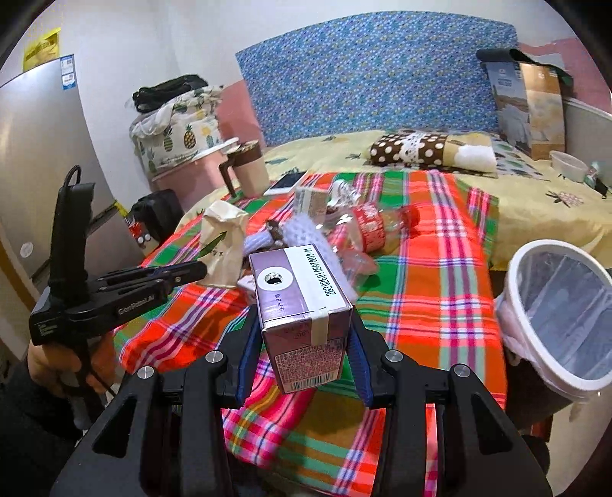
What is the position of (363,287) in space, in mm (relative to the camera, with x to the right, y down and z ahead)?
(70, 36, 249)

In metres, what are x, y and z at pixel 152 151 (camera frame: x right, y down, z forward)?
(-0.824, -0.573, 1.049)

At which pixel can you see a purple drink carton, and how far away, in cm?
(302, 302), 9.1 cm

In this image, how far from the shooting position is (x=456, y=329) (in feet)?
0.56

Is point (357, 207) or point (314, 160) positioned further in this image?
point (314, 160)

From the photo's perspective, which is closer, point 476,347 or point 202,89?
point 476,347

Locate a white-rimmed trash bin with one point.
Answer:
(555, 310)

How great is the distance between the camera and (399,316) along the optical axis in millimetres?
203

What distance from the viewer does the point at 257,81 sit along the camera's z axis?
1312 millimetres

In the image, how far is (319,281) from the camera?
10.0cm

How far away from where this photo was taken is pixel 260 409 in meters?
0.15

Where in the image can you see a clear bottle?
[375, 226]

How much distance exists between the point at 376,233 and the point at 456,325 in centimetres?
13.6

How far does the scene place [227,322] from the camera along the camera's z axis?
24.9cm

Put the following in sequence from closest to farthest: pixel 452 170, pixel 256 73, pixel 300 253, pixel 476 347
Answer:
pixel 300 253
pixel 476 347
pixel 452 170
pixel 256 73

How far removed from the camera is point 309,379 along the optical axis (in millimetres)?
112

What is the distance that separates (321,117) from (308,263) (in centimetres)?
153.8

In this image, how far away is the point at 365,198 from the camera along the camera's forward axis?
1.346 feet

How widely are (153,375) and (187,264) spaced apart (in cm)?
16.4

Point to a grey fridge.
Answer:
[38,172]

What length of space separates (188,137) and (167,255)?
0.91 m
